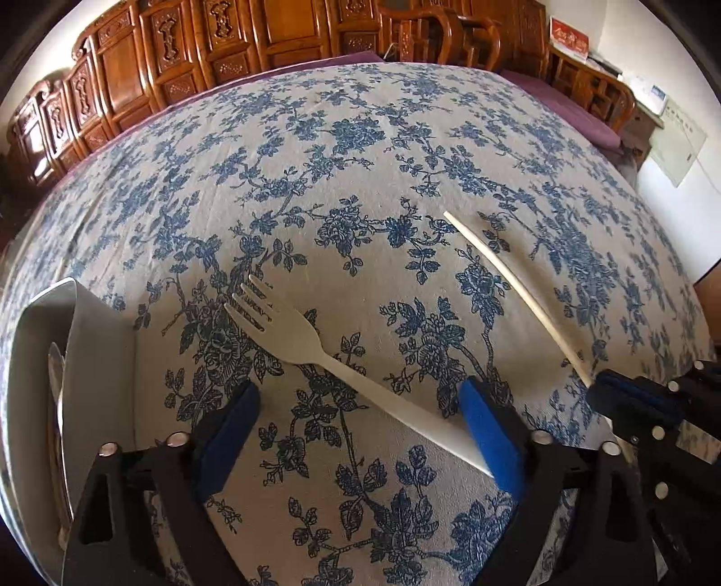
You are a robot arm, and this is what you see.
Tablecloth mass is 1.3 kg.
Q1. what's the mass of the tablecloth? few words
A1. 1.3 kg

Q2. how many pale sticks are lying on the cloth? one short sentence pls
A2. There is one pale stick on the cloth.

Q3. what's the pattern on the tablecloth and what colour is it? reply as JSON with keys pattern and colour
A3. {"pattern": "floral", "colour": "blue"}

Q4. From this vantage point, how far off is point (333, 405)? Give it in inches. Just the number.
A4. 4.6

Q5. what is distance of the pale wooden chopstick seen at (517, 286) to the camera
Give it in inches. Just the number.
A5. 5.5

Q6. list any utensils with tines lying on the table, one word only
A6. Fork

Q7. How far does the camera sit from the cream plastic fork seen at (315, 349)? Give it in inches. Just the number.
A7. 5.0

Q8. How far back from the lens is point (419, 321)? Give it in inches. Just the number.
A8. 5.3

